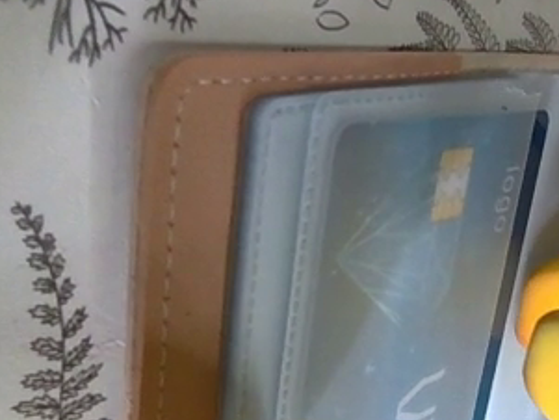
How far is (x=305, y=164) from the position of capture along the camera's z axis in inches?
3.39

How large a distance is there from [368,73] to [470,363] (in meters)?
0.06

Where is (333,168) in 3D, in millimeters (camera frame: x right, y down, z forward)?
(7, -5, 89)

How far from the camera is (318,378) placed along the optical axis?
0.10 m

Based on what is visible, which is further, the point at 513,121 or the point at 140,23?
the point at 513,121

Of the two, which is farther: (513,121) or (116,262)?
(513,121)

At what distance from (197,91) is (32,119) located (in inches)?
0.66

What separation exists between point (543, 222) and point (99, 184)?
0.09 metres

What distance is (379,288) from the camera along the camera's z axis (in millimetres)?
103

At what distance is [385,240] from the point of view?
0.331 ft

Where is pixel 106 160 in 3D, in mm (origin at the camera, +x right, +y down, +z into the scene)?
(-19, -5, 78)

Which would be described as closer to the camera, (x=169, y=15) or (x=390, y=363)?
(x=169, y=15)

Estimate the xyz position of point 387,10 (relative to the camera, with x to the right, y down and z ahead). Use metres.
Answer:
(0.015, -0.029, 0.104)

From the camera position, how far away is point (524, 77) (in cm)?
11.8

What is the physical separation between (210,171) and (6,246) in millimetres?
23

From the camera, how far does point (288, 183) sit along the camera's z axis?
85 mm

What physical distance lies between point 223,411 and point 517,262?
0.222 ft

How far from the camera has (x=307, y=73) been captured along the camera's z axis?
0.09 meters

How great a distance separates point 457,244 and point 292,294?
0.118 feet

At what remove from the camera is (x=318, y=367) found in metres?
0.10

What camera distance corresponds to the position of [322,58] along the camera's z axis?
9.0 centimetres
